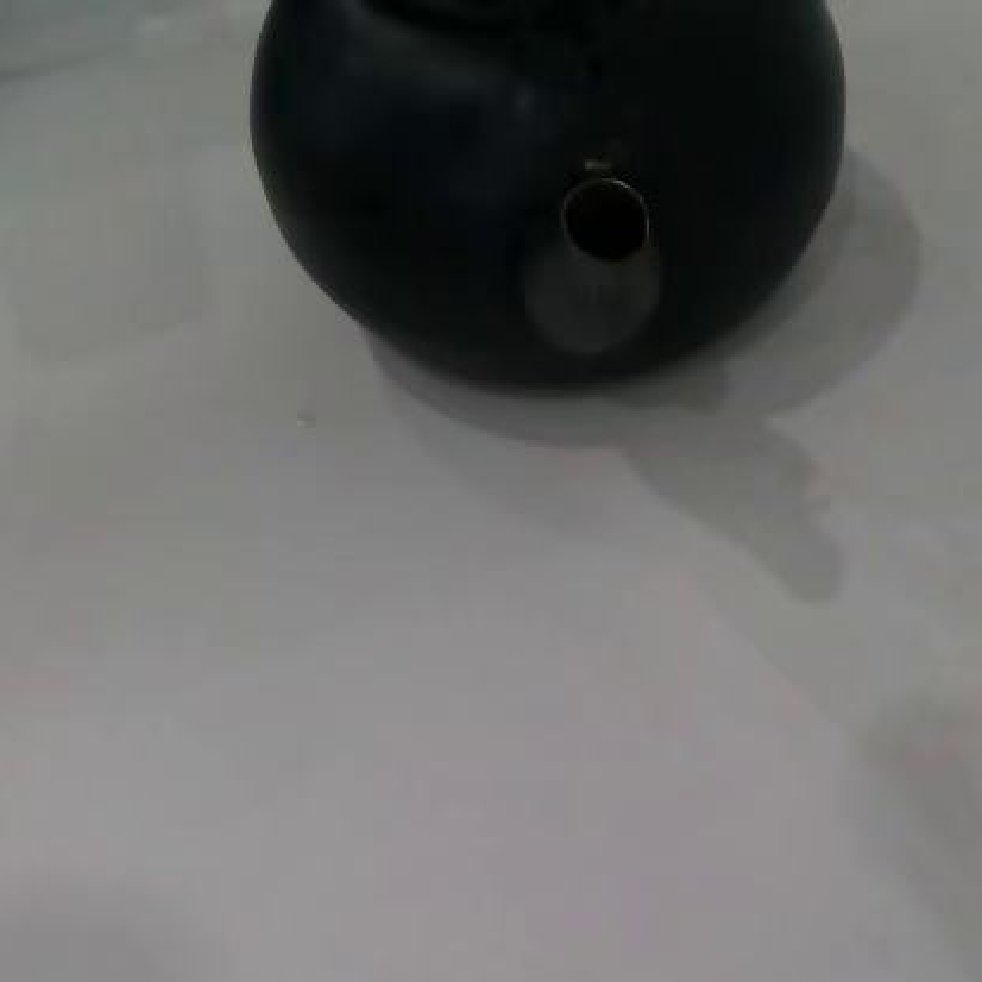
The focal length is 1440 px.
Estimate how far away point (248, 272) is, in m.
0.38
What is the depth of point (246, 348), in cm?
35.9
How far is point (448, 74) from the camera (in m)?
0.28
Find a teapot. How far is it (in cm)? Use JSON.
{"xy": [548, 179], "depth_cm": 27.7}
